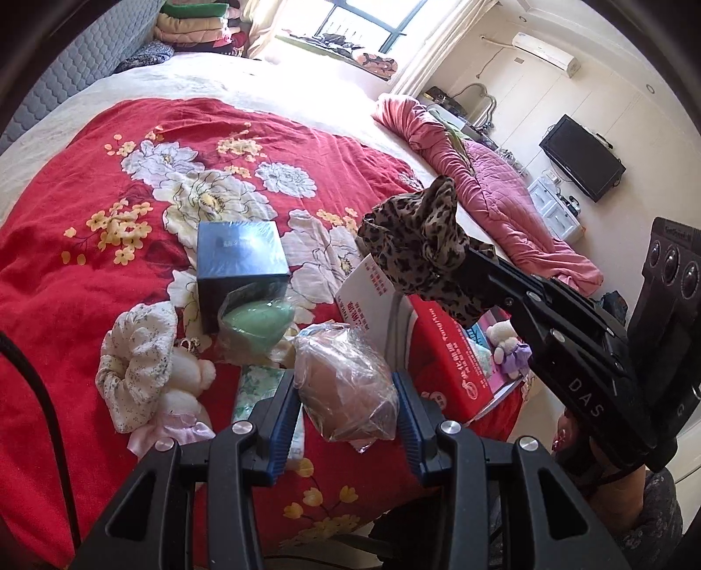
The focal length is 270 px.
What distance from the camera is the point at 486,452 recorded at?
67 mm

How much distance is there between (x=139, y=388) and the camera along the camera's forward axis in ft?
0.398

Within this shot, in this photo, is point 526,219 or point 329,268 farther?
point 526,219

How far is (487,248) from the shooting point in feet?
0.441

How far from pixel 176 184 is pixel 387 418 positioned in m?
0.379

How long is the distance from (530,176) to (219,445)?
289.7 cm

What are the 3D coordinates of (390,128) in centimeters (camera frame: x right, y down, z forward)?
(19.0, -79.7, 100.4)

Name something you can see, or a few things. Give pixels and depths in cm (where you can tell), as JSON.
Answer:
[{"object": "dark blue box", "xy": [241, 259], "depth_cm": 19.8}, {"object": "white plush toy", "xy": [184, 386], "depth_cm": 15.4}, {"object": "quilt", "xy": [79, 281]}, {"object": "pink blanket", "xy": [504, 193], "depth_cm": 80.8}, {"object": "clear plastic bag", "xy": [346, 382]}, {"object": "red box", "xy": [451, 347], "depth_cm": 22.0}]

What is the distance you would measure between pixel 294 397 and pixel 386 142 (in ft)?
3.232

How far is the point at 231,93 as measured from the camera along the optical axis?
55.5cm

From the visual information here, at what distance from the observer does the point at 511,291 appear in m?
0.114

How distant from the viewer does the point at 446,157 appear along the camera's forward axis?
2.857 feet

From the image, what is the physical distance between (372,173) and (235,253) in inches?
17.77

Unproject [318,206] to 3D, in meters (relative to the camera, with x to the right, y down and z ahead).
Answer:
(-0.045, -0.153, 0.390)

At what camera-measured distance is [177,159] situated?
316 mm

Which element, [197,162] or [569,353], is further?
[197,162]

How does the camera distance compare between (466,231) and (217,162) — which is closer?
(217,162)

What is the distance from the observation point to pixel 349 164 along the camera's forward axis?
1.786 feet
